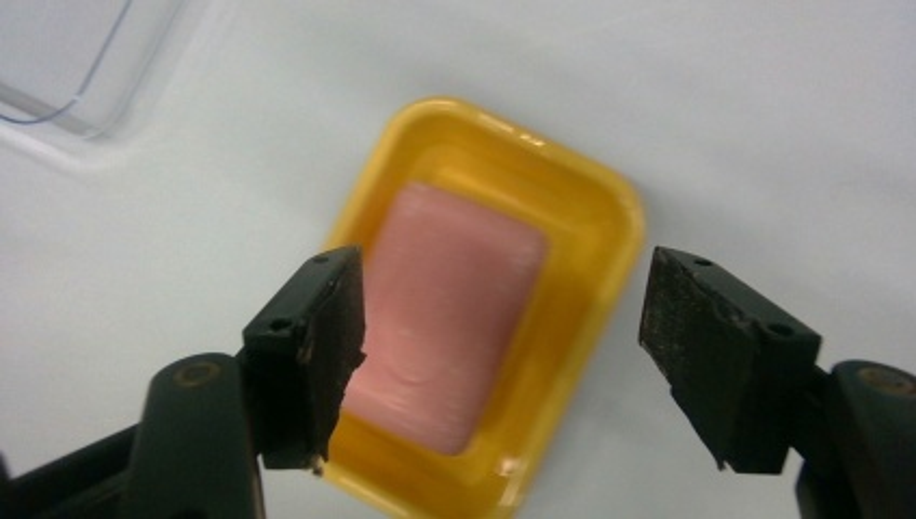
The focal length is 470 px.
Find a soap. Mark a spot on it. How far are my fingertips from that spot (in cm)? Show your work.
Where the fingertips would meet: pixel (494, 286), depth ≈ 11.2 cm
Soap: pixel (450, 314), depth ≈ 14.5 cm
Ahead = object depth - fingertip depth = 14.5 - 11.2 = 3.3 cm
Right of the fingertips ≈ -1.1 cm
Down from the fingertips ≈ 1.1 cm
Straight-line distance = √(ahead² + right² + down²) = √(3.3² + (-1.1)² + 1.1²) = 3.6 cm
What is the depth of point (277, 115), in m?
0.20
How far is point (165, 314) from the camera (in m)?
0.19
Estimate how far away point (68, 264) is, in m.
0.20
